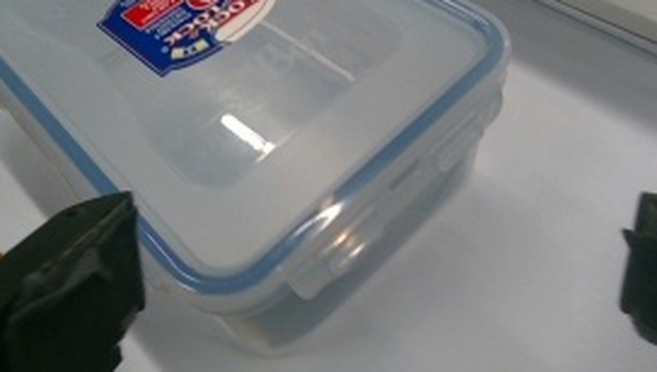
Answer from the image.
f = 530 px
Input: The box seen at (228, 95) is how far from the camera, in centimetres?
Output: Its depth is about 15.5 cm.
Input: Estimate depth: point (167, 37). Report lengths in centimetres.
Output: Maybe 17.2 cm.
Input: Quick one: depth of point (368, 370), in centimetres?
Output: 17.5 cm or so.
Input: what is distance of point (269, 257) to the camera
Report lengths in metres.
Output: The camera is 0.128 m from point (269, 257).
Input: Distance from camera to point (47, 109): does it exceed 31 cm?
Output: no
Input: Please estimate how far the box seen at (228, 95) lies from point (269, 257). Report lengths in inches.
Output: Best guess: 2.1 in.
